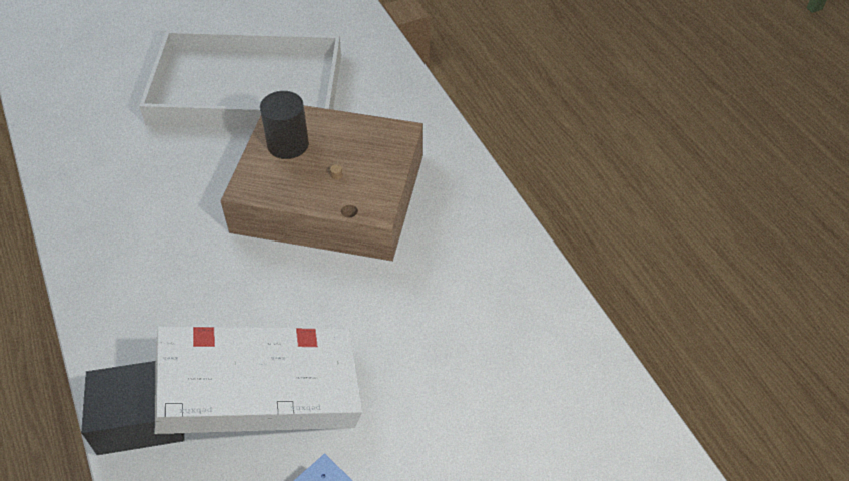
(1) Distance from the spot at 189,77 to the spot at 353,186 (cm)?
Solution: 37.1
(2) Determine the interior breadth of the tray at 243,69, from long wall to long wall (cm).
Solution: 15.3
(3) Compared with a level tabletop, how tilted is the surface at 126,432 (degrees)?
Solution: 90
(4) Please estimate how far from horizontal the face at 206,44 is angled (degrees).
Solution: 90
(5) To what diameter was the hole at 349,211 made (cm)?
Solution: 2.0
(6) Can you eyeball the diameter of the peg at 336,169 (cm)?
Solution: 1.4
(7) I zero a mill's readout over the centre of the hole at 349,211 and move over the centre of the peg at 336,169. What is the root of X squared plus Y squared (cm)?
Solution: 6.0
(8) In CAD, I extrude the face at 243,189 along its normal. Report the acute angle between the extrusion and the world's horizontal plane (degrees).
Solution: 90
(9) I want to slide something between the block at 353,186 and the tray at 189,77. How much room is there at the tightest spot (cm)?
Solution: 0.7
